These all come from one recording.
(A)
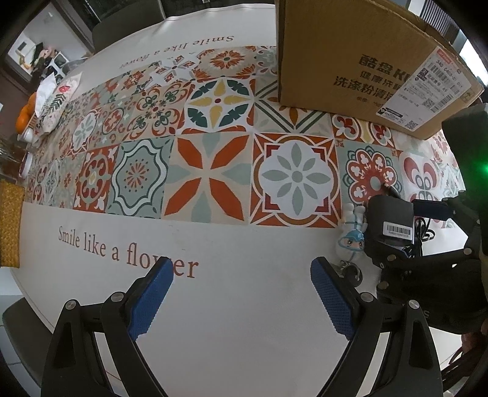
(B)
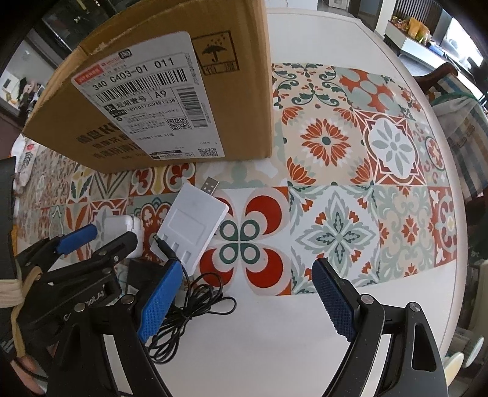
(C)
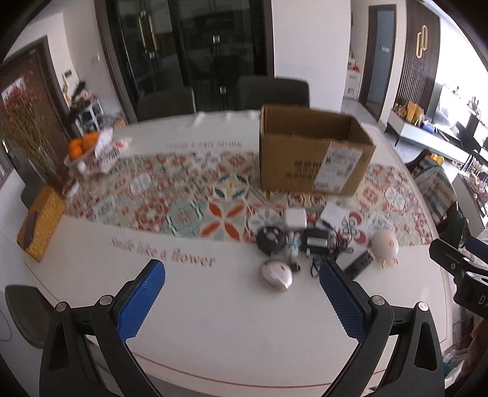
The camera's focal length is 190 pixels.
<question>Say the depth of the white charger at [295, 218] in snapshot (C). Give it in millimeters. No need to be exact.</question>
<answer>351 millimeters</answer>
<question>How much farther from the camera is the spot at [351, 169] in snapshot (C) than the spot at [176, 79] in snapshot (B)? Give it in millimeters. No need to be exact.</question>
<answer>258 millimeters</answer>
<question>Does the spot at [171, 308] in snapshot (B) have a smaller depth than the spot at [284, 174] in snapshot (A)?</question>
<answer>Yes</answer>
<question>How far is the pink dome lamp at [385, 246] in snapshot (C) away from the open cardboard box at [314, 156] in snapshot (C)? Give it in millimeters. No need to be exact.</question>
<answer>232 millimeters</answer>
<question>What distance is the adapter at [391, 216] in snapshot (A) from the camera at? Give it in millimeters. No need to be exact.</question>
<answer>129 millimeters</answer>
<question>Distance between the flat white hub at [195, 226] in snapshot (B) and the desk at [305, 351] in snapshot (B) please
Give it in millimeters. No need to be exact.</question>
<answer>162 millimeters</answer>
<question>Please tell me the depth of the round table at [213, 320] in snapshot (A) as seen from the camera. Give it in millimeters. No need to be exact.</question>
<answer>158 millimeters</answer>
